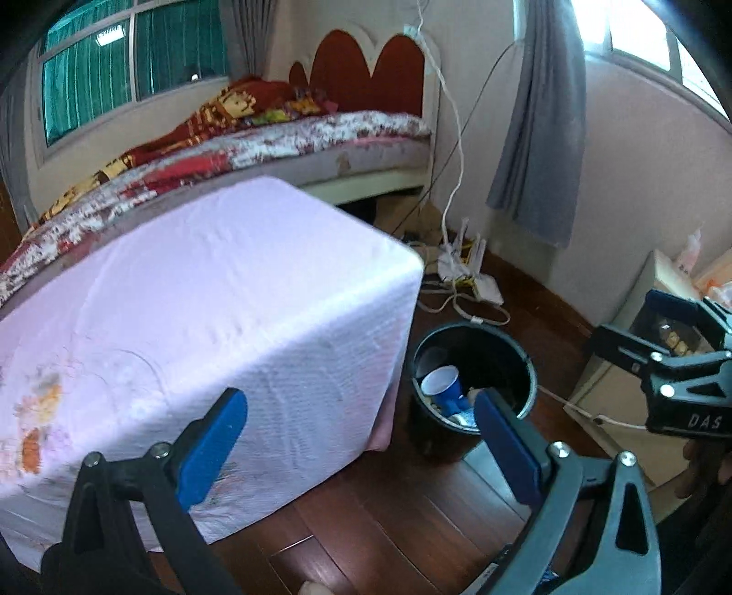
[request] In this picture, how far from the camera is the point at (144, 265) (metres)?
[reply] 0.373 metres
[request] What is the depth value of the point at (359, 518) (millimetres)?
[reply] 466 millimetres
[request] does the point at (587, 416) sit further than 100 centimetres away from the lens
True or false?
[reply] false
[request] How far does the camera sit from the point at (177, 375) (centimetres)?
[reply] 22.3 centimetres
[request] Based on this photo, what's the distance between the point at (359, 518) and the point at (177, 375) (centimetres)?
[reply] 47.6 centimetres
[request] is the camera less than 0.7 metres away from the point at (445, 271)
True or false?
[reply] false
